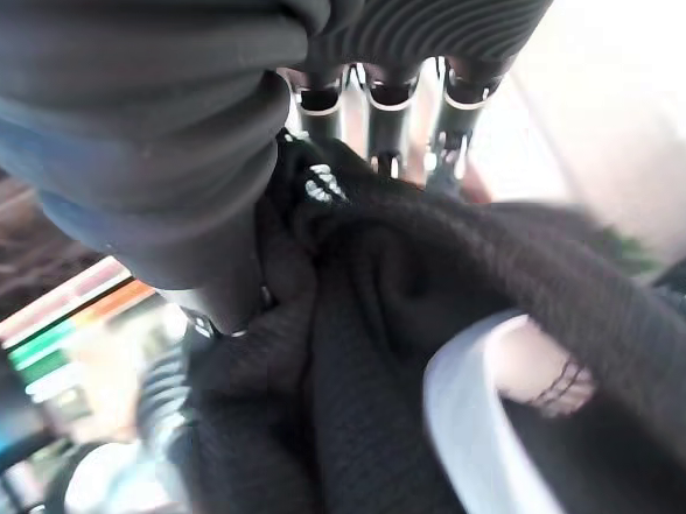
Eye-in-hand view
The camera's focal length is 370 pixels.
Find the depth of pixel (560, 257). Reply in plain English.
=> Pixel (560, 257) sits about 7.4 cm away.
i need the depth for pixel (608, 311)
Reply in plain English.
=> Estimated at 7.0 cm.
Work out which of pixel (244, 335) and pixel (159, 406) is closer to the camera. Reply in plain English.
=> Looks like pixel (244, 335).
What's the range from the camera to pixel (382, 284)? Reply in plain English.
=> I'd estimate 7.7 cm.
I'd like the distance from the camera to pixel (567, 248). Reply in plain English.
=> Roughly 7.5 cm from the viewpoint.
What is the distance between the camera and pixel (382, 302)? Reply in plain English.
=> It's roughly 7.6 cm from the lens.
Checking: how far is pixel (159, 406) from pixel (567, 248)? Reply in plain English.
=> Roughly 12.6 cm.
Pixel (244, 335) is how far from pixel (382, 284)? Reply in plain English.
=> I get 3.0 cm.
